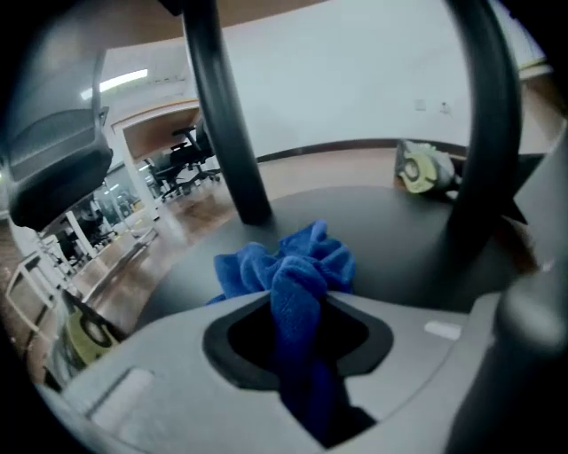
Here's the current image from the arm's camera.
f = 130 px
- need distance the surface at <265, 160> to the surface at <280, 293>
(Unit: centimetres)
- In the real scene, the surface at <265, 160> and the surface at <280, 293> are separated by 184.4 centimetres, point to point.
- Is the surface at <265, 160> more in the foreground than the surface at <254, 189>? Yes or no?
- no
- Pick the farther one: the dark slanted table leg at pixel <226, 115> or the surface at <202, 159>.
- Between the dark slanted table leg at pixel <226, 115> and the surface at <202, 159>, the more distant from the lens is the surface at <202, 159>.
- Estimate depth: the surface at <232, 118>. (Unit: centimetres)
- Relative to the camera, the surface at <232, 118> sits at a depth of 17.3 centimetres.
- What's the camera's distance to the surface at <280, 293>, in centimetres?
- The surface at <280, 293> lies at roughly 7.9 centimetres from the camera.
